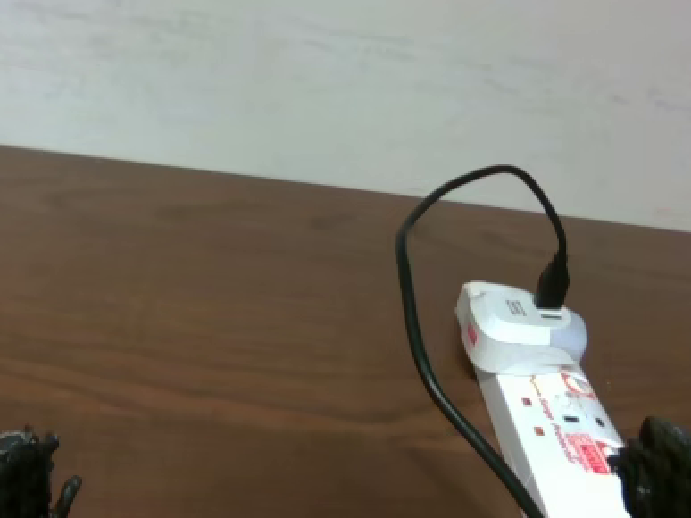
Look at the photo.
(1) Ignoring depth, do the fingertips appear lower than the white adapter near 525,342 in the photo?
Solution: yes
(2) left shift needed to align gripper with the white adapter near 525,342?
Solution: no
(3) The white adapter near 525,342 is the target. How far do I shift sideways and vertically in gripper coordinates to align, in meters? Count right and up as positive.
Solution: (0.116, -0.106)
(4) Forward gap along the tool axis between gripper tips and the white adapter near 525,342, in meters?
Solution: 0.216
